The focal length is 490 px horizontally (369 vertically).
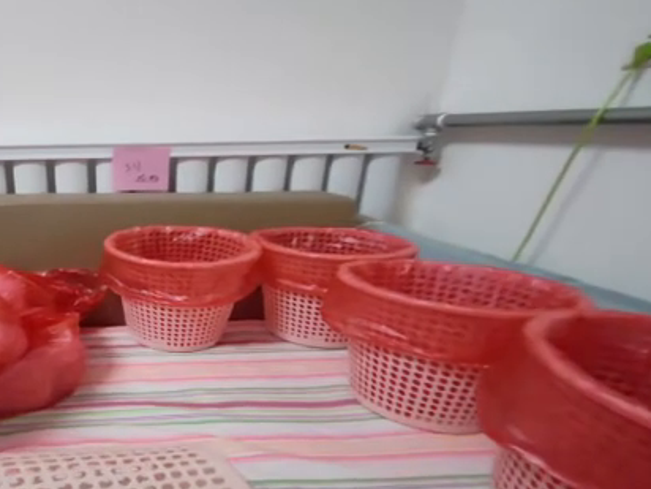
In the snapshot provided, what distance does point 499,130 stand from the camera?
1604mm

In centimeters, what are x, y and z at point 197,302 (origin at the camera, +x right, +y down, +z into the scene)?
(-20.6, 13.4, 85.5)

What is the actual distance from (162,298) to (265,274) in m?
0.241

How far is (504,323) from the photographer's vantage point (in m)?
0.755

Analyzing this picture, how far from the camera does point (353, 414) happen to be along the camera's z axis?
0.851 m

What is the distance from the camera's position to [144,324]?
934 millimetres

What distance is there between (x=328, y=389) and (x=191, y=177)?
72.9cm

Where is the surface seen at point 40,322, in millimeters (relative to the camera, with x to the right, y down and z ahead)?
(-438, 171, 709)

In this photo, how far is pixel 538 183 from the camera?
5.503 feet

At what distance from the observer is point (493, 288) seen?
100.0 cm

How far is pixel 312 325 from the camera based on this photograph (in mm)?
1088

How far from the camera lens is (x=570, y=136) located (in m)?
1.648

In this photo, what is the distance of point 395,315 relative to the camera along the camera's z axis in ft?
2.548

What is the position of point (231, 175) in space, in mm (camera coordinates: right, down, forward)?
(-229, -238, 1320)

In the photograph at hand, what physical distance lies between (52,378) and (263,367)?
420 mm
